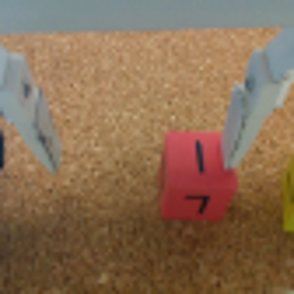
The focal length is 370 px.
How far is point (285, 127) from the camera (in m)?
0.245
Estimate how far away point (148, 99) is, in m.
0.263
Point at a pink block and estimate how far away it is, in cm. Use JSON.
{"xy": [194, 183], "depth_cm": 17.3}
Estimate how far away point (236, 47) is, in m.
0.297
